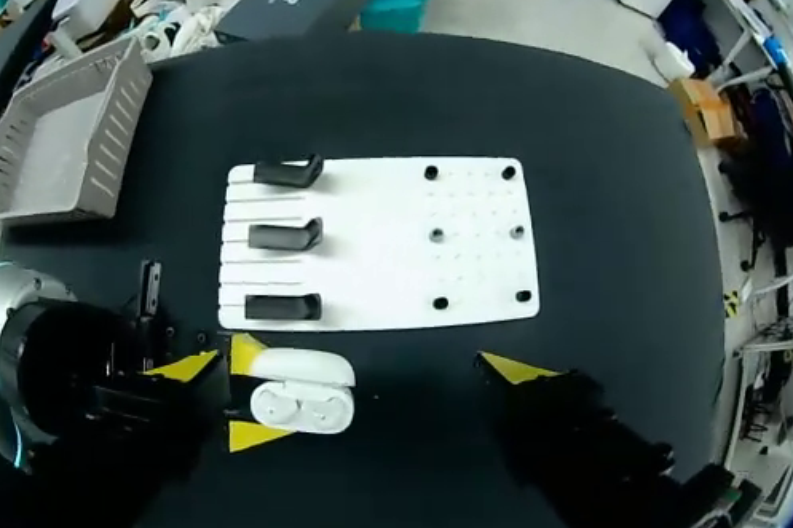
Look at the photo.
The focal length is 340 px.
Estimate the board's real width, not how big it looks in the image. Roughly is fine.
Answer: 16 centimetres
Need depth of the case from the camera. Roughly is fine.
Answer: 14 centimetres
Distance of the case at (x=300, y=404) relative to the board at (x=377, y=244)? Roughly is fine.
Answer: 18 centimetres
